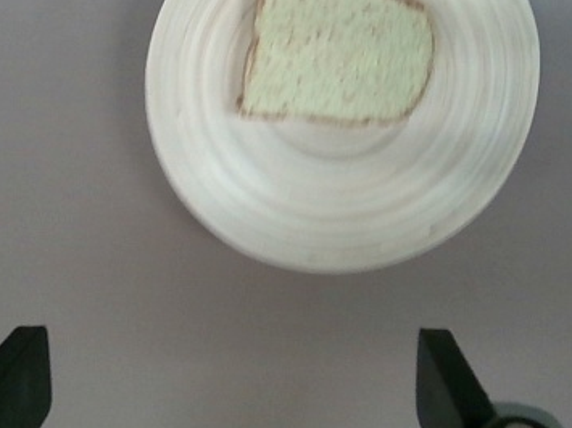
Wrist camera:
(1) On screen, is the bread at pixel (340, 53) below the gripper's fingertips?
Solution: no
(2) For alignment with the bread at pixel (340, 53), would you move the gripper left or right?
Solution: right
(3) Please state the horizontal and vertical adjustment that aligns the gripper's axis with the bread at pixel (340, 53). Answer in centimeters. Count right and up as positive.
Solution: 6.2, 9.2
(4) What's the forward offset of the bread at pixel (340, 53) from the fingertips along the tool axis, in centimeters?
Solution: 32.4
